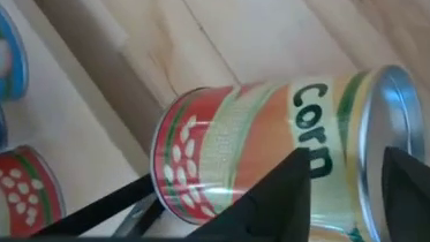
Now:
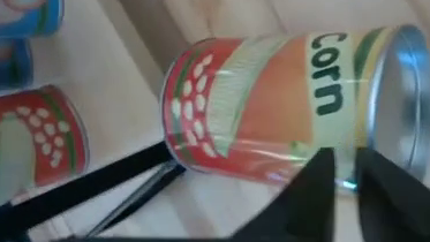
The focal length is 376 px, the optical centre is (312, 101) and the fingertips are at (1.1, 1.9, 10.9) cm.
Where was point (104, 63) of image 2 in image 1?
[69, 120]
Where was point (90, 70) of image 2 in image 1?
[58, 127]
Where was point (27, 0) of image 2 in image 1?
out of view
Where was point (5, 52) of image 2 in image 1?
out of view
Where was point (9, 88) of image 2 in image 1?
out of view
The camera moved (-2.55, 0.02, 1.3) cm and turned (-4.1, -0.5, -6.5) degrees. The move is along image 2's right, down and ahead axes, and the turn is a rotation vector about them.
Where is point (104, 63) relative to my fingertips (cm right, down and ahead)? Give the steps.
In image 1: (69, 120)
Lens distortion: small
Corrected for the turn = (69, 120) rotated by (4.1, 0.5, 6.5) degrees = (74, 66)
Disparity in x = 74 - 104 = -30 px
Pixels from centre = 74 - 312 = -238 px
Depth = (focal length × move right - pixels from centre × move ahead) / disparity = (376 × (-2.55) - (-238) × 1.3) / (-30) = (-958.8 - (-309.4)) / (-30) = -649.4 / (-30) = 21.6 cm
Right of the camera = (x - centre x) × depth / focal length = (104 - 312) × 21.6 / 376 = -11.9 cm
Down from the camera = (y - centre y) × depth / focal length = (63 - 101) × 21.6 / 376 = -2.2 cm
From the fingertips = (right, down, depth) - fingertips = (-11.9, -2.2, 21.6) - (1.1, 1.9, 10.9) = (-13.0, -4.1, 10.7) cm
Between the fingers? no
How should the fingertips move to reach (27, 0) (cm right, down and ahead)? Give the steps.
In image 1: out of view, so can't triangulate
Estimated depth ≈ 20.4 cm
Right of the camera ≈ -15.7 cm
Down from the camera ≈ -5.6 cm
From the fingertips = (right, down, depth) - fingertips = (-15.7, -5.6, 20.4) - (1.1, 1.9, 10.9) = (-16.8, -7.5, 9.5) cm
Between the fingers? no
